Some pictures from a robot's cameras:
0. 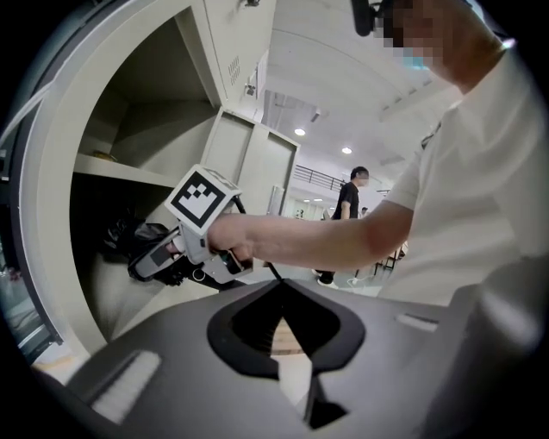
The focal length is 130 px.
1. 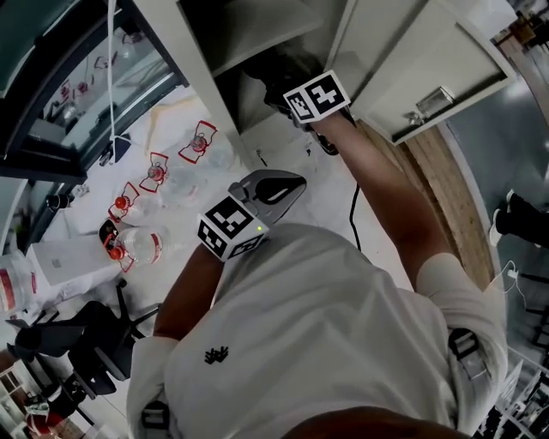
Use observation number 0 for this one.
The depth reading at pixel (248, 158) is 0.3m.
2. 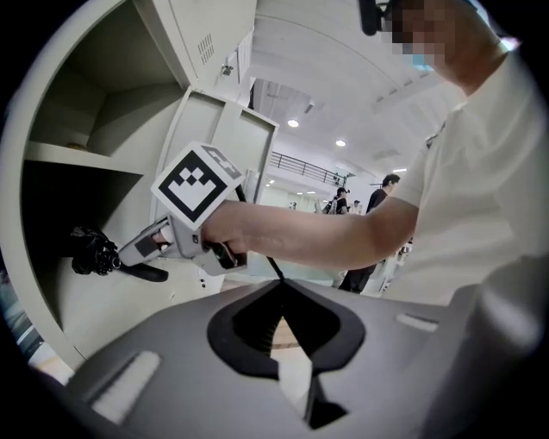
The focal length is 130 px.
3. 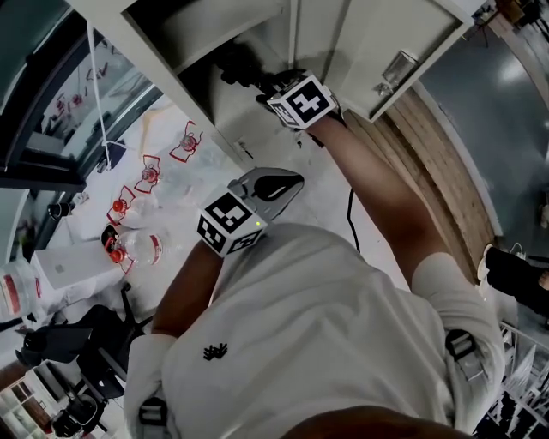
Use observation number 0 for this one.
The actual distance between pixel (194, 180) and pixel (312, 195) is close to 6.4m.
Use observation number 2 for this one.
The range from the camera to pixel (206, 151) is 0.1m.
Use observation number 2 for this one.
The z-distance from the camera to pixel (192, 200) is 0.1m.
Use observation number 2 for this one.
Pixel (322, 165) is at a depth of 5.9m.
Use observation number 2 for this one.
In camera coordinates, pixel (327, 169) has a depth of 5.9m.
